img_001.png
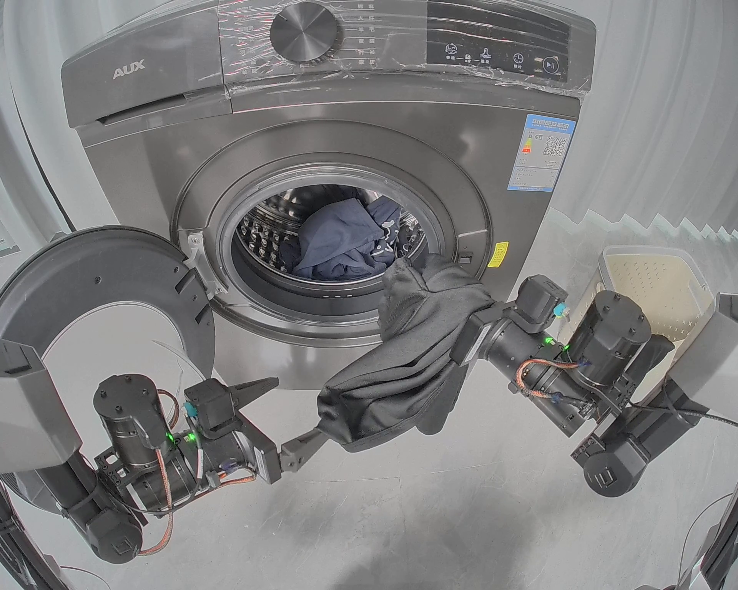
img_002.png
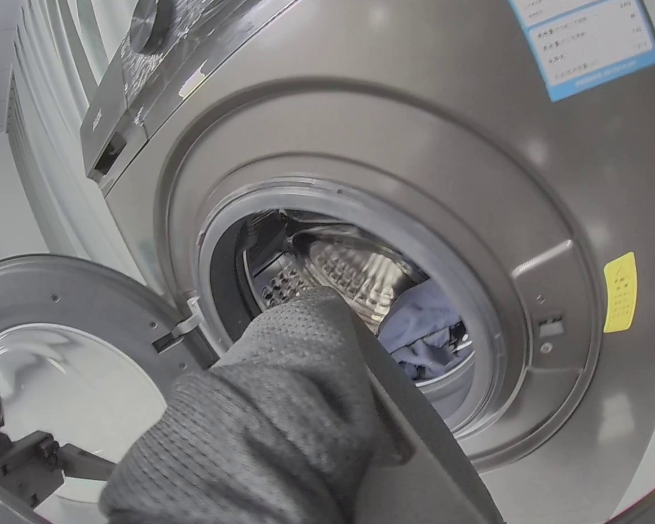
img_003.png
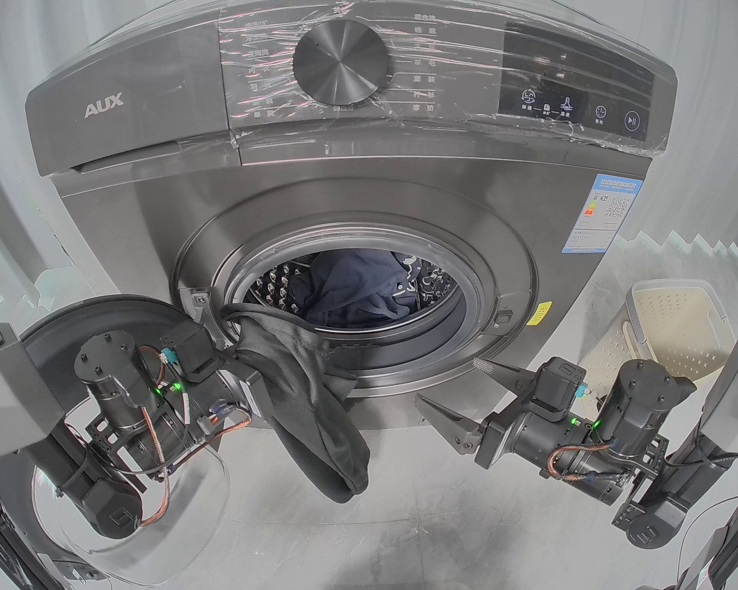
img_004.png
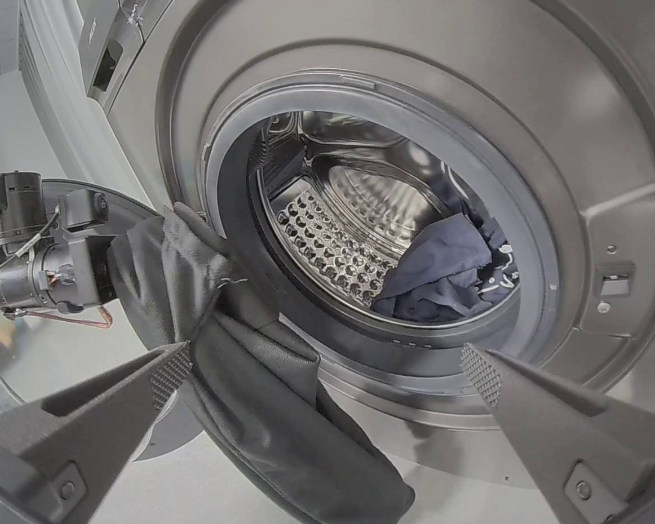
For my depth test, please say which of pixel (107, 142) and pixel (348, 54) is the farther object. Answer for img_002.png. Pixel (107, 142)
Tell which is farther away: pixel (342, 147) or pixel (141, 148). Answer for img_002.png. Pixel (141, 148)
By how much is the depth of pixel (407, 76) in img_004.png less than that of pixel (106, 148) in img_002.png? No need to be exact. 16 centimeters
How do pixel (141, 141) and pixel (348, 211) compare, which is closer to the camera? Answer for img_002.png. Pixel (348, 211)
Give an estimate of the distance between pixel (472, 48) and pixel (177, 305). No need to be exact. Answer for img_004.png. 23 centimeters
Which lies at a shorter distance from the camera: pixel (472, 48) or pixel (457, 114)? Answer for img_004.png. Pixel (472, 48)
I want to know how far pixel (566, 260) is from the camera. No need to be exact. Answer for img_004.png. 13 centimeters
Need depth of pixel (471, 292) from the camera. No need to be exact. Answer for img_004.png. 35 centimeters
